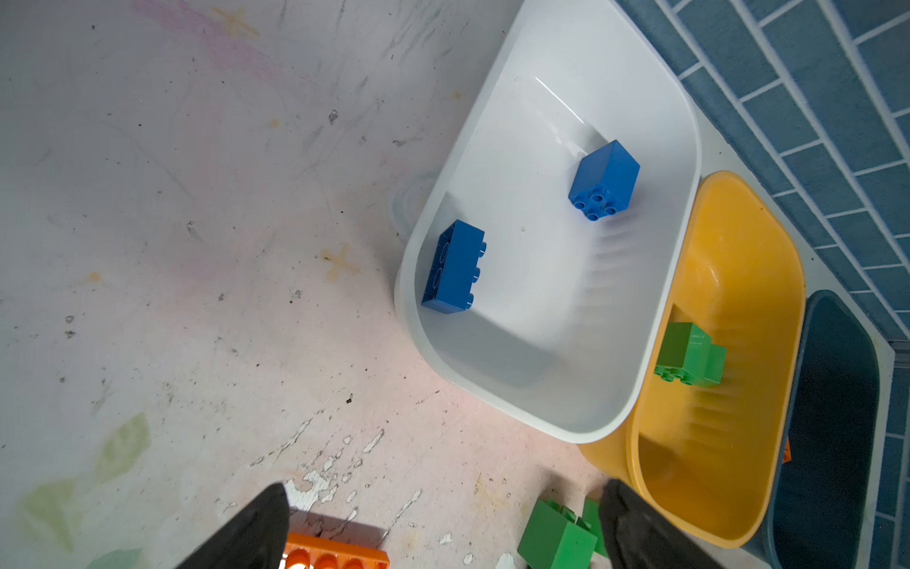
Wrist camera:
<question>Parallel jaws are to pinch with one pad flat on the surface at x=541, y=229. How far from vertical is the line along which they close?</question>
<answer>2°</answer>
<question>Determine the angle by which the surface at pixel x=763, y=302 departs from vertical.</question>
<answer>1°</answer>
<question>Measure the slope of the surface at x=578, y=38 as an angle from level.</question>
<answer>87°</answer>
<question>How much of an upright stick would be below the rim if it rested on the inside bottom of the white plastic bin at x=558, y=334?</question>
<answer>6.2 centimetres</answer>
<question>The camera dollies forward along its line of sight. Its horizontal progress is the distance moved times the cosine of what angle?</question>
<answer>65°</answer>
